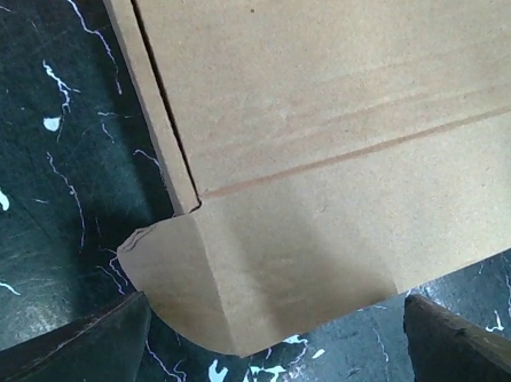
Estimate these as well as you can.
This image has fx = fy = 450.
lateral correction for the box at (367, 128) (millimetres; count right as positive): 30
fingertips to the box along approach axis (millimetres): 41
